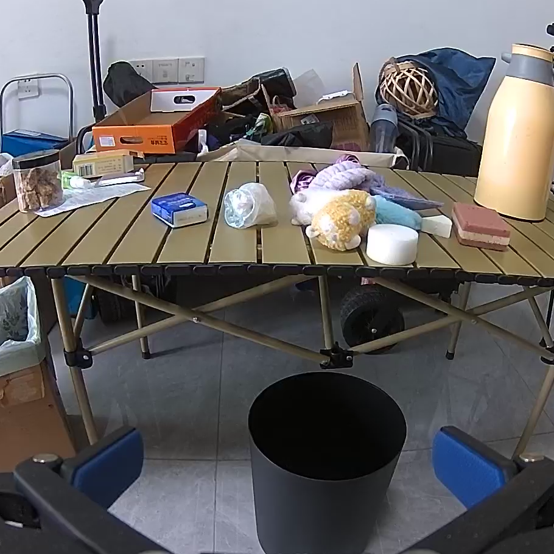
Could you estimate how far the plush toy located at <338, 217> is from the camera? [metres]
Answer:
About 0.516m.
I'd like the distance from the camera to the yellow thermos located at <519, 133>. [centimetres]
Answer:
About 65.5cm.
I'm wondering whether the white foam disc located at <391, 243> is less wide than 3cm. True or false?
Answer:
False.
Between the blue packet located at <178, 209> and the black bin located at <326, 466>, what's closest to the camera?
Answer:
The blue packet.
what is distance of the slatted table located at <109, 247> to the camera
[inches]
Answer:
About 20.9in.
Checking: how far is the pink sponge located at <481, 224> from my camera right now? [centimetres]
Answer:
About 58.0cm.
